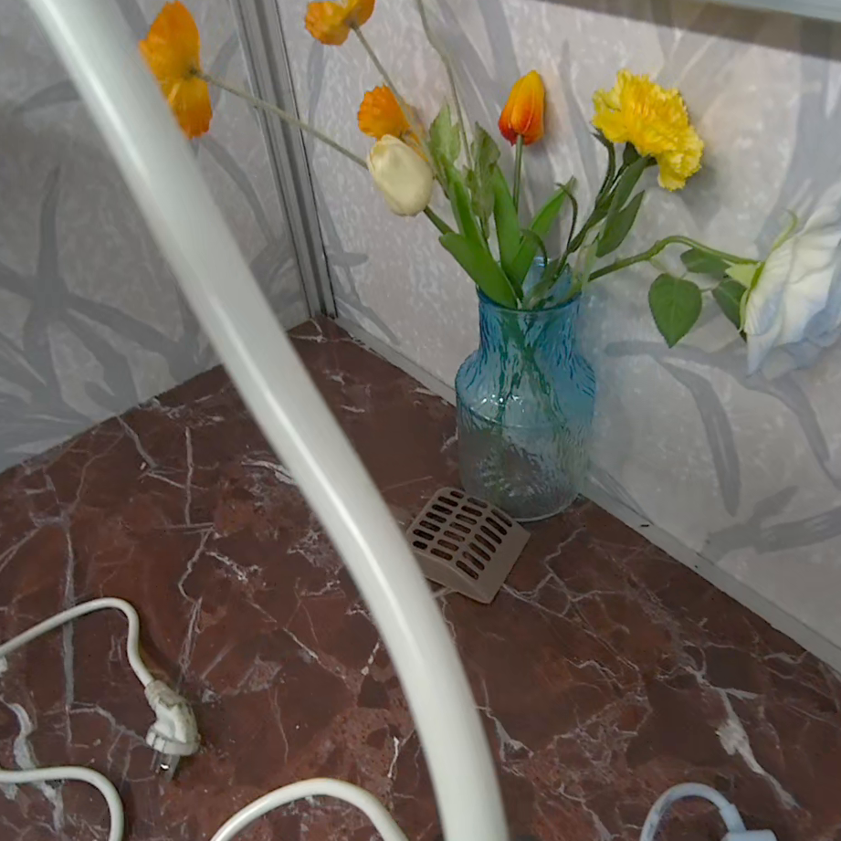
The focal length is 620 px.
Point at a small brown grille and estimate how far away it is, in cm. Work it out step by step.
Location: (464, 539)
Edges: (413, 517), (509, 572)
Apparent size = √((509 - 413)² + (572 - 517)²) = 111 px
Actual size ≈ 9.8 cm
Distance = focal length × actual size / apparent size = 620 × 9.8 / 111 = 54.7 cm
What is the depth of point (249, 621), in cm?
51.7
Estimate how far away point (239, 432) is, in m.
0.672
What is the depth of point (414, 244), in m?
0.662
